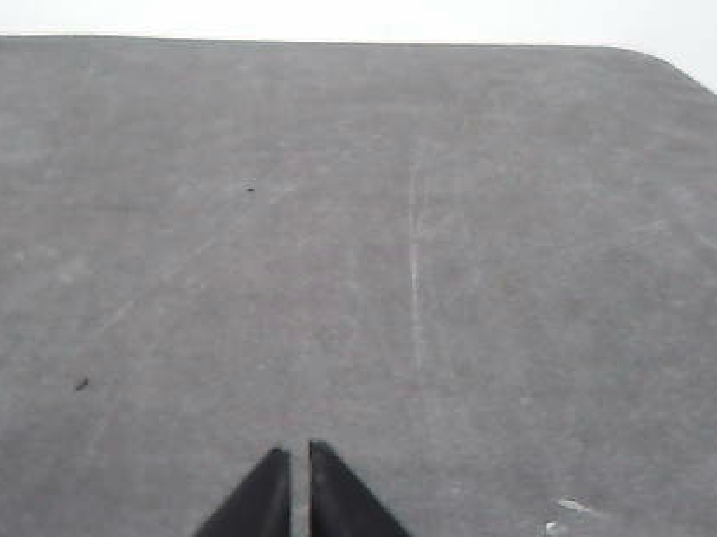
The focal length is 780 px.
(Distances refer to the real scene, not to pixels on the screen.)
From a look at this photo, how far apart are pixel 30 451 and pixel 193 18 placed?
0.494 metres

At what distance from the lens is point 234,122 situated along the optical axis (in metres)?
0.532

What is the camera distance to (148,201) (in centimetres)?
42.8

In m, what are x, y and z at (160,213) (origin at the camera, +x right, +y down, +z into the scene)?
(-0.107, -0.030, 0.418)

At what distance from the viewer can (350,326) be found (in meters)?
0.345

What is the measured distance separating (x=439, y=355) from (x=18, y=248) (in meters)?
0.212

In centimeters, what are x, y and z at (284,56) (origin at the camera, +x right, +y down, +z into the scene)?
(-6.2, -17.9, 66.4)

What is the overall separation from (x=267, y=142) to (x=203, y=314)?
0.635ft

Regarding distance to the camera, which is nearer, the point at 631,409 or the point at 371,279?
the point at 631,409

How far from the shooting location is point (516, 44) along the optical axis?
28.55 inches

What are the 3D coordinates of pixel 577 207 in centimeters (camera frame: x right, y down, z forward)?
(12.5, -3.5, 46.1)

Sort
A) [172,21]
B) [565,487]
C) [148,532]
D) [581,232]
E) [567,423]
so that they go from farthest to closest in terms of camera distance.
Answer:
[172,21]
[581,232]
[567,423]
[565,487]
[148,532]

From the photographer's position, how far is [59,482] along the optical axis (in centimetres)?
25.7

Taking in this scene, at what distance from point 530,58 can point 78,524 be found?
22.97 inches

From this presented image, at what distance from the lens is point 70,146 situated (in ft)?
1.574

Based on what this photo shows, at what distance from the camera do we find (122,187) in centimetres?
44.0

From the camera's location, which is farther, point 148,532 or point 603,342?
point 603,342

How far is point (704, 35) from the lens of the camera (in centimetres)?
73.8

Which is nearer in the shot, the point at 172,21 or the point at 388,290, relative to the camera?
the point at 388,290

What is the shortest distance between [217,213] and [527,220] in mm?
171

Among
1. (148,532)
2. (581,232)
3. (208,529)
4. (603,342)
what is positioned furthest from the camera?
(581,232)

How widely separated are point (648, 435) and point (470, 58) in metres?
0.461

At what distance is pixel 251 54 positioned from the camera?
0.662 meters
